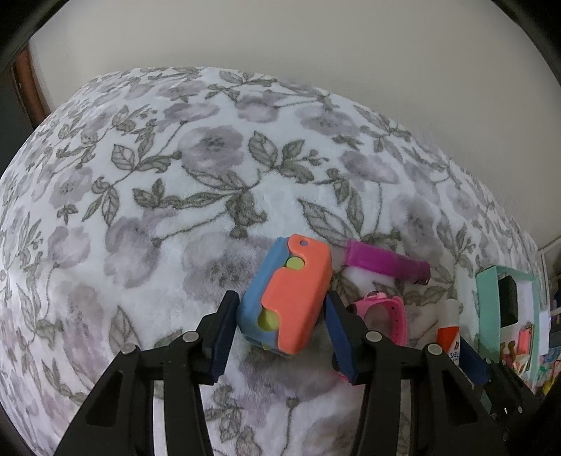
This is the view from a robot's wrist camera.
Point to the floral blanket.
(175, 210)
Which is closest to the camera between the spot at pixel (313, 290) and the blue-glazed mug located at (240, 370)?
This photo doesn't show any blue-glazed mug.
